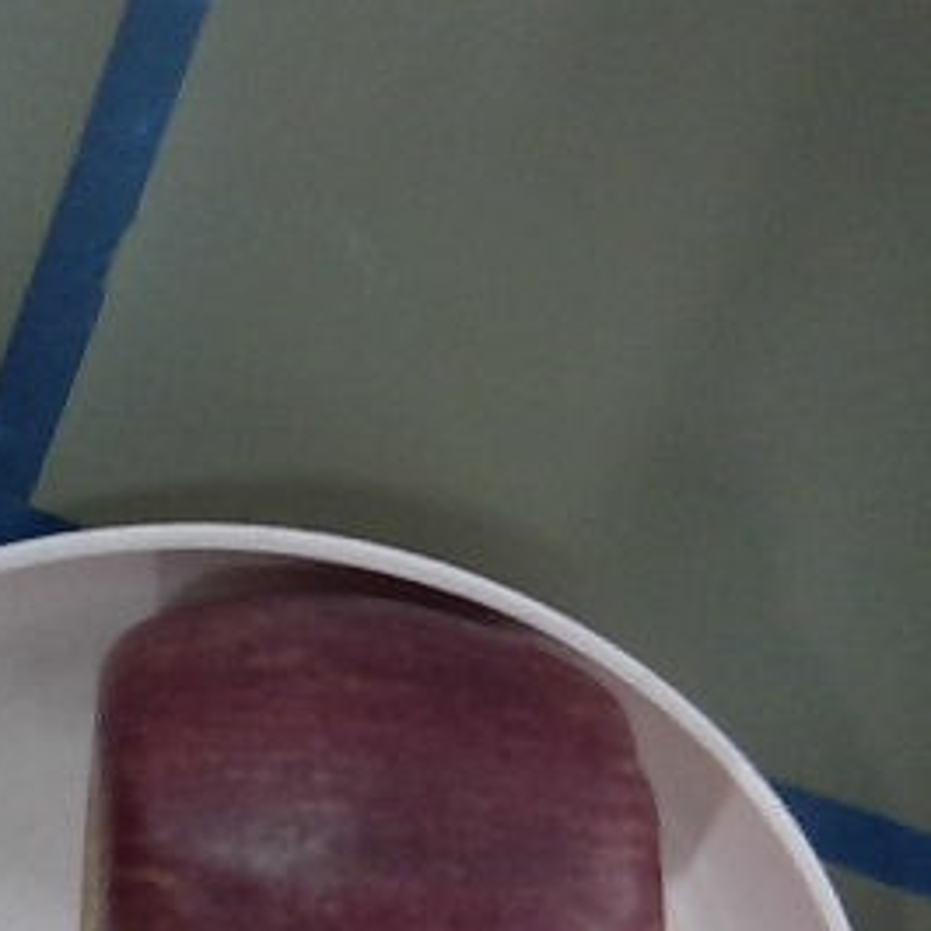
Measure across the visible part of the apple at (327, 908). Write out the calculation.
Real size ≈ 6.2 cm
Endpoints: (89, 908), (663, 908)
Size in the image = 663 - 89 = 574 px
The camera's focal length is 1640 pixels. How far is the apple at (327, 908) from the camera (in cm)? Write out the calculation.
Distance from the camera = focal length * real size / size in the image = 1640 * 6.2 / 574 = 17.7 cm
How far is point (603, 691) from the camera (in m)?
0.197
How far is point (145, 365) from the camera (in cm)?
22.2
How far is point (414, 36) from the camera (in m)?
0.210
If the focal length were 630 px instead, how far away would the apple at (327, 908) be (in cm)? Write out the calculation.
Distance from the camera = focal length * real size / size in the image = 630 * 6.2 / 574 = 6.8 cm
